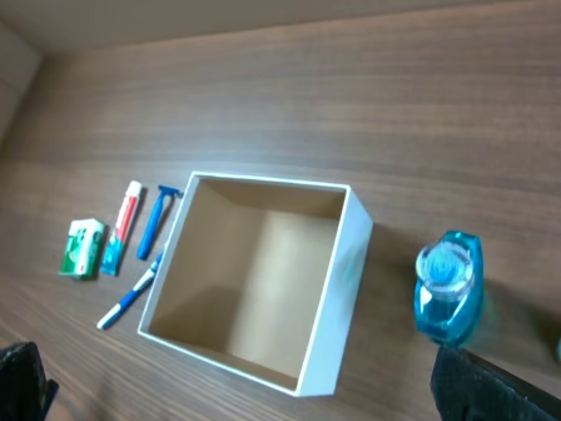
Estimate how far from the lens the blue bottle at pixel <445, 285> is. 24.8 centimetres
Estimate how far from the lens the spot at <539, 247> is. 38.7 centimetres
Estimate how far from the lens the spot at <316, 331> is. 34.0 centimetres
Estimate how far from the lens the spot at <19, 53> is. 89.2 centimetres
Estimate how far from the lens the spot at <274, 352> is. 45.0 centimetres
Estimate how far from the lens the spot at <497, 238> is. 40.3 centimetres
